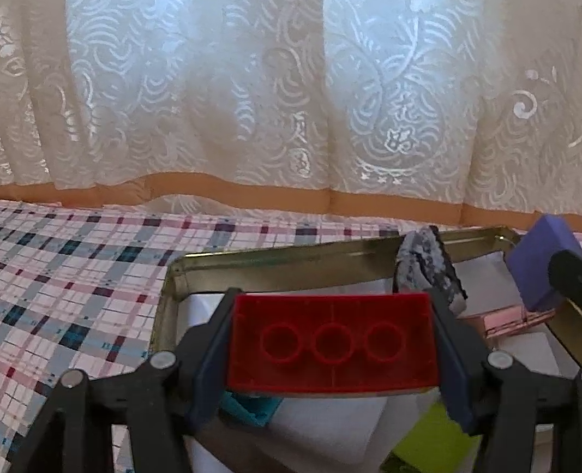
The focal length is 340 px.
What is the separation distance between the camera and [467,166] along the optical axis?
0.302m

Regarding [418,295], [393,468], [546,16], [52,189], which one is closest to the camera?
[418,295]

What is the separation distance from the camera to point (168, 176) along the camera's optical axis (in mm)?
372

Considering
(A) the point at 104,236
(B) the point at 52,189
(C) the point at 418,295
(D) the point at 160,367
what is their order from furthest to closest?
(B) the point at 52,189 > (A) the point at 104,236 > (C) the point at 418,295 > (D) the point at 160,367

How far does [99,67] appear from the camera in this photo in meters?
0.270

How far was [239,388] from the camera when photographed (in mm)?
94

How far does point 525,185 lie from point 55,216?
576 mm

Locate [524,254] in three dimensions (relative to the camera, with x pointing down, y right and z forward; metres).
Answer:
(0.012, 0.121, 0.144)

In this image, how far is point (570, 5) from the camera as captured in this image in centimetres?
17.3

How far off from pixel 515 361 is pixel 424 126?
0.862 feet

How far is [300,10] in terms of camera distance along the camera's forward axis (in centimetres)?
22.8

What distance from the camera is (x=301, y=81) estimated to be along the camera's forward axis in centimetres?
27.0

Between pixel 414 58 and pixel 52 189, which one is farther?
pixel 52 189

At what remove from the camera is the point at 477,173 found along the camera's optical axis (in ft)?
1.023

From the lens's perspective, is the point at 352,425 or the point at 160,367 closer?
the point at 160,367

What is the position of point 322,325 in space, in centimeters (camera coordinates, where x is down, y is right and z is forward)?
(2.7, 0.9, 10.0)

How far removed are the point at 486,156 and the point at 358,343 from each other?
296mm

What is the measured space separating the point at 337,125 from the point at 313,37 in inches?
3.47

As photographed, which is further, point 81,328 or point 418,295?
point 81,328

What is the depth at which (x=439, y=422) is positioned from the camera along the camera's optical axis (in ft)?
0.441

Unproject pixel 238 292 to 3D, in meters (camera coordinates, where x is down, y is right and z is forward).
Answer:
(0.019, -0.018, 0.111)

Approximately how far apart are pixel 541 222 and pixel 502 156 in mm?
200

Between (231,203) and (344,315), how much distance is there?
11.25 inches
